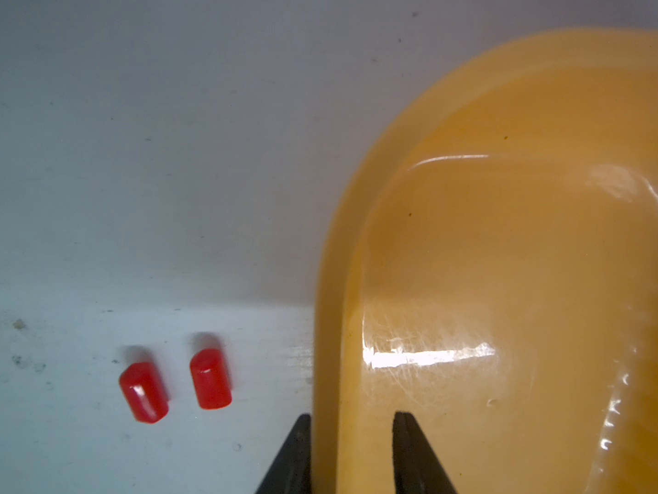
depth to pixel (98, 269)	0.13 metres
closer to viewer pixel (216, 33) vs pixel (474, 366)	pixel (216, 33)
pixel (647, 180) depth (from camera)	0.10 metres
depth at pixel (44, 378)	0.14 metres
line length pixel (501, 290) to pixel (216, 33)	0.14 metres
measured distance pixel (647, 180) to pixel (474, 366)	0.10 metres
